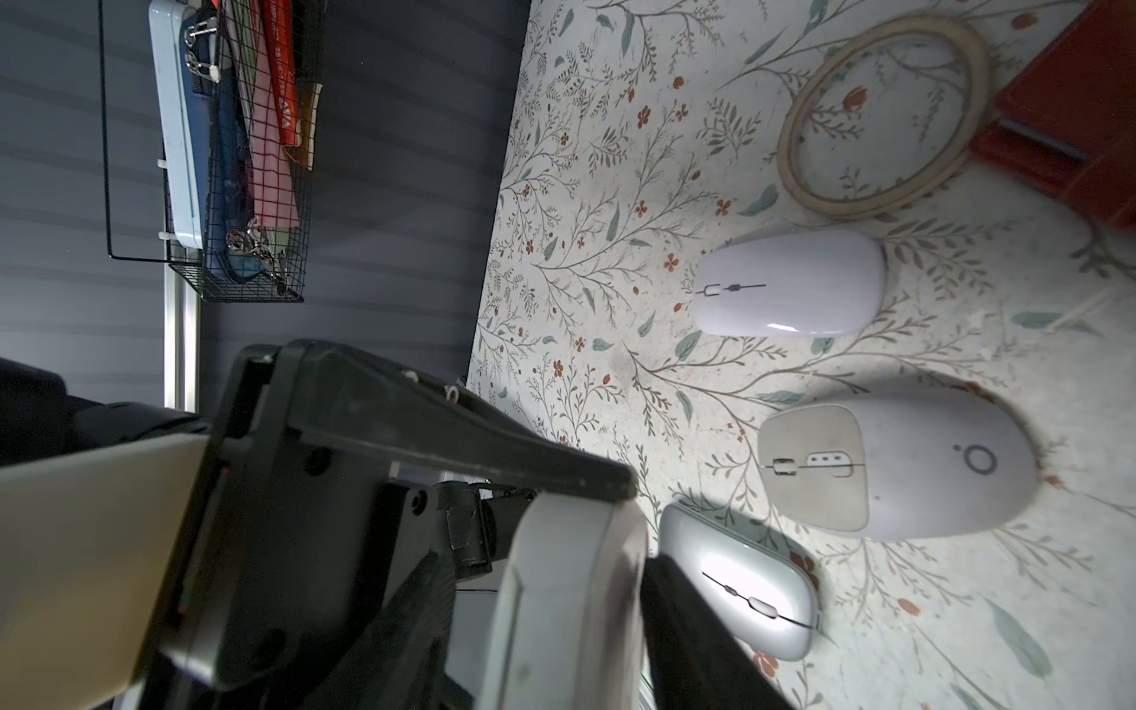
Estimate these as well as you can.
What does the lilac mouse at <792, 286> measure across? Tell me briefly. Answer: I'd say 0.057 m.
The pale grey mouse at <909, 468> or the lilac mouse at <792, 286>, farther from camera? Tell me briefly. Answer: Probably the lilac mouse.
